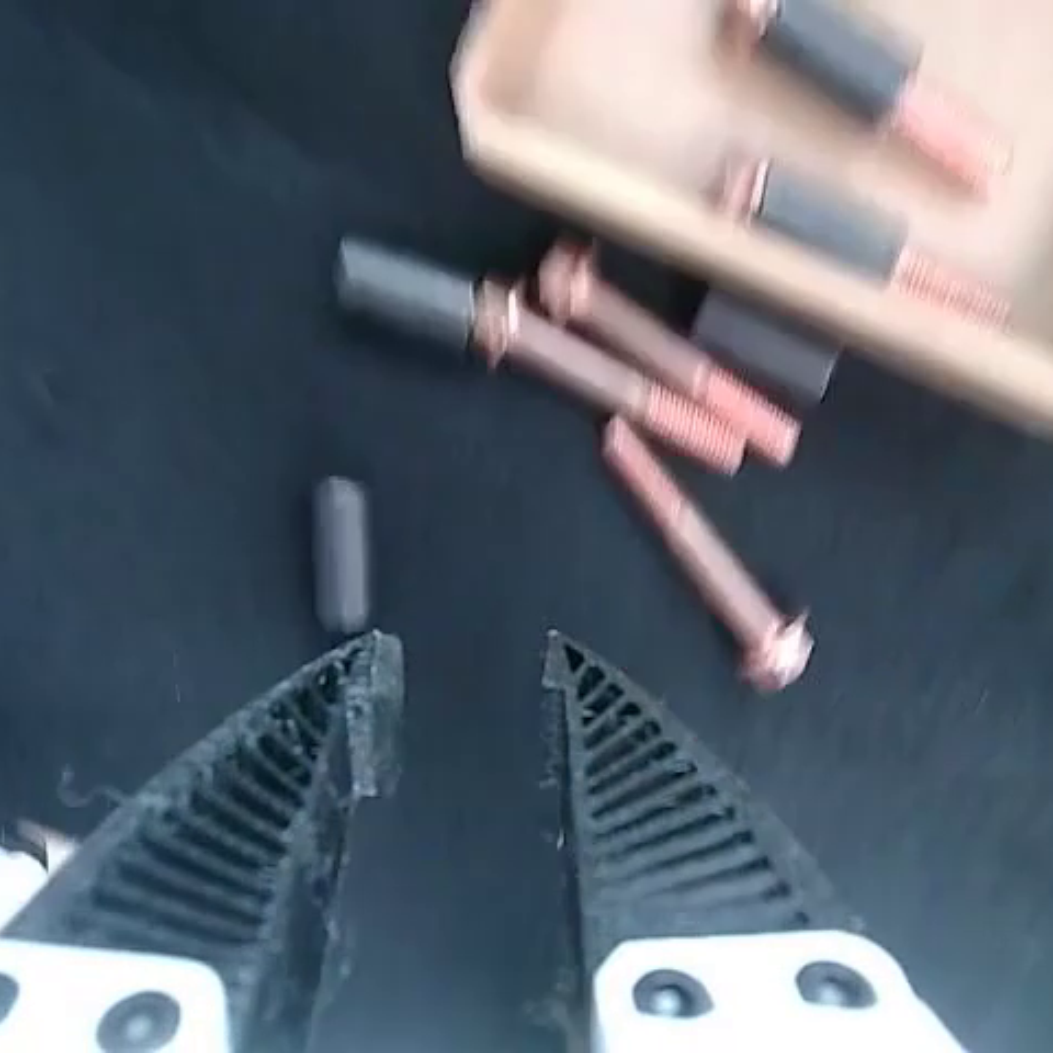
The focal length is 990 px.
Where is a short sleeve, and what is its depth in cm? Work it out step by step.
Pixel: (341, 556)
Edges: (341, 477), (341, 632)
Size in pixels = 632 - 477 = 155 px
Real size: about 4.3 cm
Distance from the camera = focal length * real size / size in pixels = 990 * 4.3 / 155 = 27.5 cm
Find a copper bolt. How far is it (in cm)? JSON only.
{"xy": [630, 376], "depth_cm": 24.6}
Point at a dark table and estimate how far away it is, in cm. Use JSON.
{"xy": [82, 327], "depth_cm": 26.9}
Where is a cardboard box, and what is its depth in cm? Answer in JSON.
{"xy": [608, 86], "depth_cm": 24.5}
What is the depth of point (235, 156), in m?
0.259
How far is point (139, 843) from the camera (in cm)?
9.4
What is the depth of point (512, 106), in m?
0.239
